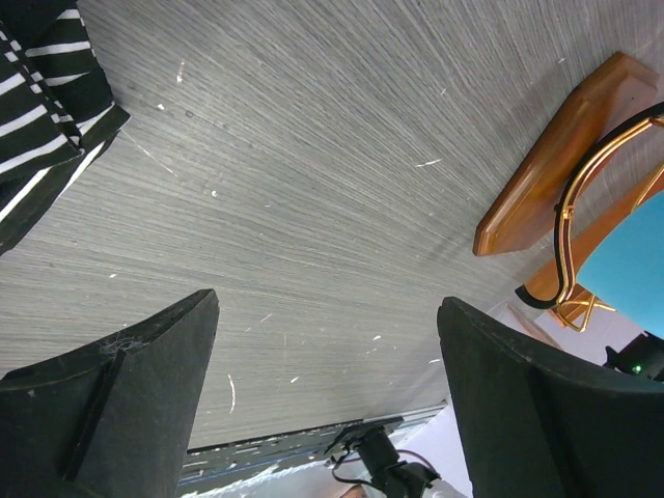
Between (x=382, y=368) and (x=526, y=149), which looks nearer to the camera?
(x=526, y=149)

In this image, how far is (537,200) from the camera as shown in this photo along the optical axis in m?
0.401

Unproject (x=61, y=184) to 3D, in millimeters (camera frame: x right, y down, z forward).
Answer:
(-117, -29, 174)

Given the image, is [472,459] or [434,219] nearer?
[472,459]

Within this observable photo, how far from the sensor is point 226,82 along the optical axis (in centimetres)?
18.3

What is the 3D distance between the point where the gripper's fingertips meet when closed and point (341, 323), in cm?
26.0

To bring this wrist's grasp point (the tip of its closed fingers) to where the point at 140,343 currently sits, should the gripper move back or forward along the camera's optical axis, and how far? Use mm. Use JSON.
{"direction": "back", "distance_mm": 56}

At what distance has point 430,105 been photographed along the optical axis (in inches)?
10.17

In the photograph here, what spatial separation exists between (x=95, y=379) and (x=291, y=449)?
59.1 cm

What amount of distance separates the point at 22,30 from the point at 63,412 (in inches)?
4.78

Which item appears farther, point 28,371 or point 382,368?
point 382,368

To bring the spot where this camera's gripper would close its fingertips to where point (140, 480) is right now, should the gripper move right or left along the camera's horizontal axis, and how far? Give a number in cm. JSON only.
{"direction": "left", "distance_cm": 4.1}

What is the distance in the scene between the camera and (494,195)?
0.383m

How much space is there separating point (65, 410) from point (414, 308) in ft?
1.414

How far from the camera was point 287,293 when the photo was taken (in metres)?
0.321

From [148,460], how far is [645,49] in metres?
0.454

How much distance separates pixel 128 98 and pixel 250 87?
0.176 feet

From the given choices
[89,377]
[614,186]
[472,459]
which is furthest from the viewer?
[614,186]

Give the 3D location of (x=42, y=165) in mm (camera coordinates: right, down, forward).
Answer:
(-98, -29, 135)

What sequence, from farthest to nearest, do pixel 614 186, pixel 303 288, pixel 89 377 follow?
pixel 614 186 → pixel 303 288 → pixel 89 377

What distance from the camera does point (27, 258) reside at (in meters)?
0.192

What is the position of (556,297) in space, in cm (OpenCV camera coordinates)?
(23.0, 4.8, 41.4)

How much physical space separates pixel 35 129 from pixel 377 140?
0.180 meters

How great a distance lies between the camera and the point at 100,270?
0.217 metres

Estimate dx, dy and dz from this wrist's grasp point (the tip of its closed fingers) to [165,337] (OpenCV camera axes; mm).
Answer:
(-40, 5, -47)

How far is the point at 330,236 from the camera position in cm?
29.8

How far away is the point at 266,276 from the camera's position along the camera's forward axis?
11.52 inches
